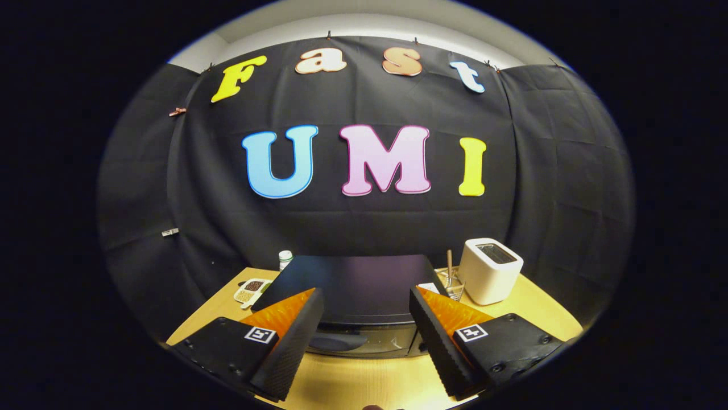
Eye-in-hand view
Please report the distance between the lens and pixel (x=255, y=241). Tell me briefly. Pixel (x=255, y=241) is at a depth of 699 millimetres.
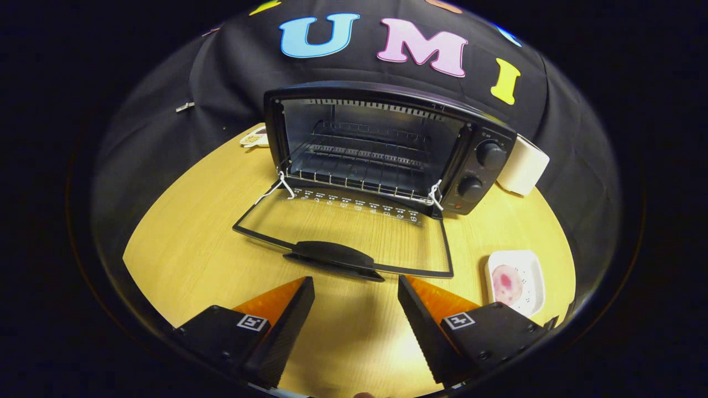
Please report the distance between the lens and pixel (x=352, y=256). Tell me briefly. Pixel (x=352, y=256) is at a depth of 181 millimetres.
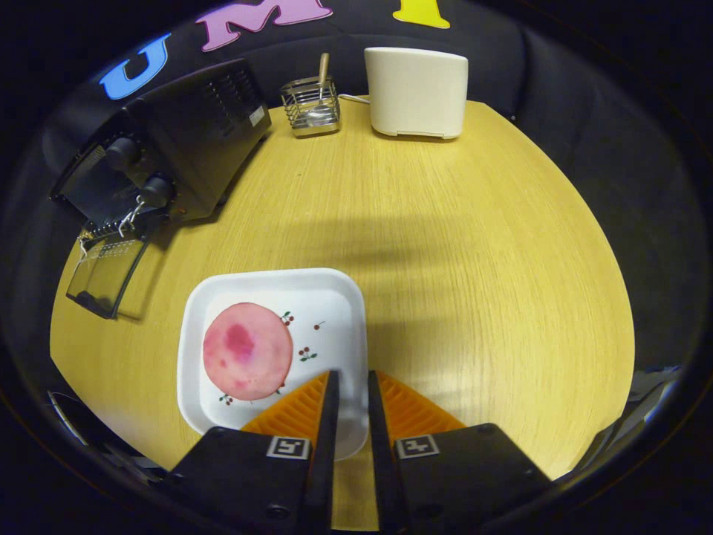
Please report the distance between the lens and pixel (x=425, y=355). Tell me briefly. Pixel (x=425, y=355) is at a depth of 152 millimetres.
